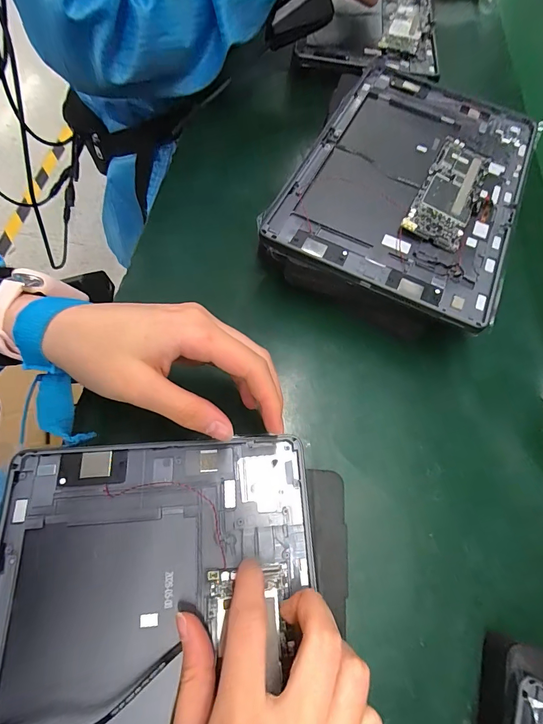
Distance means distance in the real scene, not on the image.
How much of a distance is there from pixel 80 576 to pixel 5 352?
13.2 centimetres

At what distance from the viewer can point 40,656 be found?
170 millimetres

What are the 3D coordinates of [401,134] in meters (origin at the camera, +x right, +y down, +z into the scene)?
(0.114, -0.199, 0.316)

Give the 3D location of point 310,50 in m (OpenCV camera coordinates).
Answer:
(0.044, -0.354, 0.412)

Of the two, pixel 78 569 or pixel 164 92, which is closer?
pixel 78 569

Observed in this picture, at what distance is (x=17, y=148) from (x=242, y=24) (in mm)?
1355

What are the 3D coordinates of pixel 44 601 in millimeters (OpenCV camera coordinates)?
(-116, 123, 180)

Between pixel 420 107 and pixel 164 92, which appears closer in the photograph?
pixel 420 107

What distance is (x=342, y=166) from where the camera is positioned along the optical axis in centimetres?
29.4

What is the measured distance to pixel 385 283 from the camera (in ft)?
0.802

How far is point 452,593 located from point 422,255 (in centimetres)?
22.4

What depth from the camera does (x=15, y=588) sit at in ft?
0.592

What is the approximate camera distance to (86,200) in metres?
1.087

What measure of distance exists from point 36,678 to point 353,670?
0.150 m

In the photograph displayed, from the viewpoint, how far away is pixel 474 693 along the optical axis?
7.67 inches

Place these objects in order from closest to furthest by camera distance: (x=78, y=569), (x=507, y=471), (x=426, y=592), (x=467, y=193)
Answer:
(x=78, y=569)
(x=426, y=592)
(x=507, y=471)
(x=467, y=193)

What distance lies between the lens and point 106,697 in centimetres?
16.6

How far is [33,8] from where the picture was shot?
0.293 metres

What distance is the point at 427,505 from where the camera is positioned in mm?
235

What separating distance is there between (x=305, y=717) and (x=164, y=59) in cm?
47.6

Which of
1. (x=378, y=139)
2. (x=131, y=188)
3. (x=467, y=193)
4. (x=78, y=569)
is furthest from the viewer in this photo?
(x=131, y=188)

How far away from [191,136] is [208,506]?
15.62 inches

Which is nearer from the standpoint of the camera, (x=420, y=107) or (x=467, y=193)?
(x=467, y=193)
